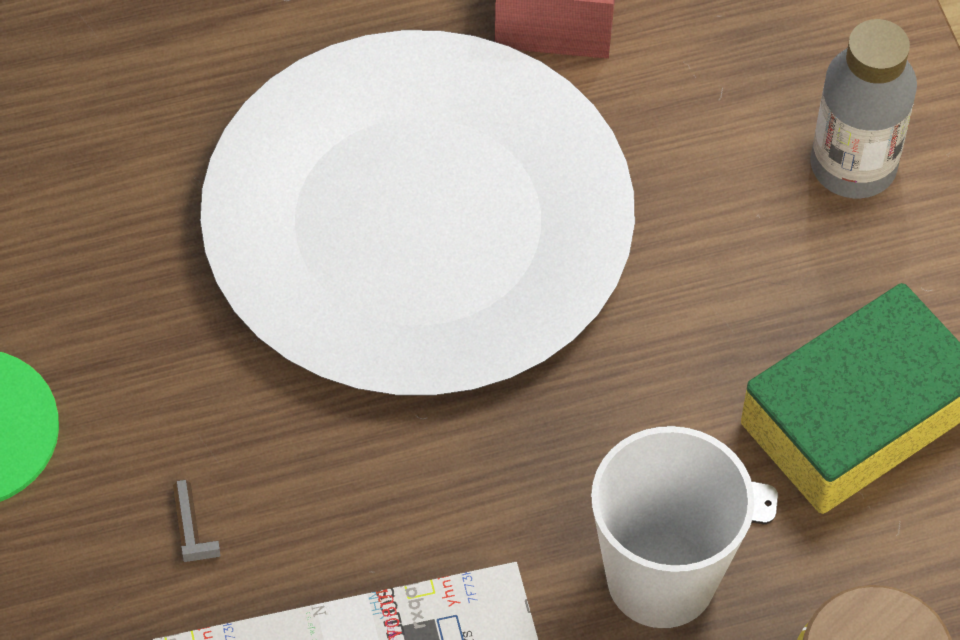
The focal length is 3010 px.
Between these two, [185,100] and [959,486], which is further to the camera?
[185,100]

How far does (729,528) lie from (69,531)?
32.0 cm

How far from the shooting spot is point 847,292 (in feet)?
5.04

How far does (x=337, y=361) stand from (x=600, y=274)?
0.464 ft

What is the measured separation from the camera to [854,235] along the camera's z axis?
1.55 m

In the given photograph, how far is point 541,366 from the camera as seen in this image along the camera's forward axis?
4.958 ft

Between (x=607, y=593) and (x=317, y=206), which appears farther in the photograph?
(x=317, y=206)

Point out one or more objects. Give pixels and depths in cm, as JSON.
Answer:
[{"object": "bottle", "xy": [864, 112], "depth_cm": 150.1}, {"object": "hex key", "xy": [190, 526], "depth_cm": 145.5}]

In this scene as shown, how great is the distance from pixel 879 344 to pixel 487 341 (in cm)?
19.5

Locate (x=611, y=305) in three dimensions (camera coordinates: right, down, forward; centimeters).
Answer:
(6.7, -0.7, 153.0)

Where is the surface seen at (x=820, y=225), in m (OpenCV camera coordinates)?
(0.176, -0.049, 1.556)

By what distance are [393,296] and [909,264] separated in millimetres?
266

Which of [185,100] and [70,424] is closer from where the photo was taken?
[70,424]

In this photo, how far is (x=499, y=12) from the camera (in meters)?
1.58

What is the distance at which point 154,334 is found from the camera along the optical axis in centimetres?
151.8

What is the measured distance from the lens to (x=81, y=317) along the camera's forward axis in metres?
1.52

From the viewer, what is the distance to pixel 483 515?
146.8 centimetres

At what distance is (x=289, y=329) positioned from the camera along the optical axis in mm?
1504
